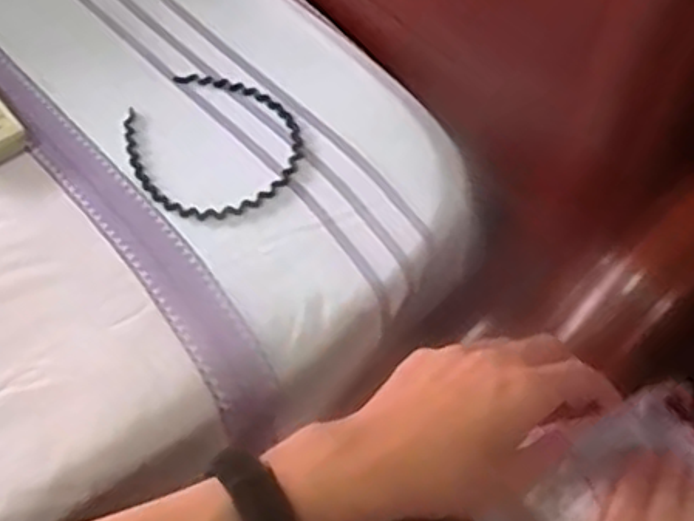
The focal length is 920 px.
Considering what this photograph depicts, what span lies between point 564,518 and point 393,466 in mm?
183

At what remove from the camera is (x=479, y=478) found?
0.433 metres

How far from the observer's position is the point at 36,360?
0.573 metres

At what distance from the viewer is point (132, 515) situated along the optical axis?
15.23 inches

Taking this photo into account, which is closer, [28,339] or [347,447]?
[347,447]

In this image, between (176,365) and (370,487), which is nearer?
(370,487)

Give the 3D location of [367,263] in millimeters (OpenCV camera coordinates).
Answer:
(13, 2, 601)

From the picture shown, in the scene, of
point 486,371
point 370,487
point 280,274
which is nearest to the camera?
point 370,487

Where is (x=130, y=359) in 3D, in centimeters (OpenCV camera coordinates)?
(-13.5, 6.2, 56.6)

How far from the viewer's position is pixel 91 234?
63.1cm

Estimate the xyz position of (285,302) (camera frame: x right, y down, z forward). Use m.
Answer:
(-0.040, 0.027, 0.592)

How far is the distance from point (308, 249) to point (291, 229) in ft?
0.078

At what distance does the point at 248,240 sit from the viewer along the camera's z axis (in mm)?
629

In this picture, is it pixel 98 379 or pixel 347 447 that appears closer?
pixel 347 447

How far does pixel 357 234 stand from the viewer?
612 millimetres

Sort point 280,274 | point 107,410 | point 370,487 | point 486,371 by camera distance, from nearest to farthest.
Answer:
point 370,487 < point 486,371 < point 107,410 < point 280,274

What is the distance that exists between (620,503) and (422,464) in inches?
7.11

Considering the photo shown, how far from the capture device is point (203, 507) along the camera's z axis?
0.390 m

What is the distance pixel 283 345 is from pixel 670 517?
246 millimetres

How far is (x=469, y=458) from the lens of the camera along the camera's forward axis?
423 millimetres

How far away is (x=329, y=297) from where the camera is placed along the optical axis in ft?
1.937

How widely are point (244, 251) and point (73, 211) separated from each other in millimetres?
130

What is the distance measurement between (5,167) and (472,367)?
1.296 ft
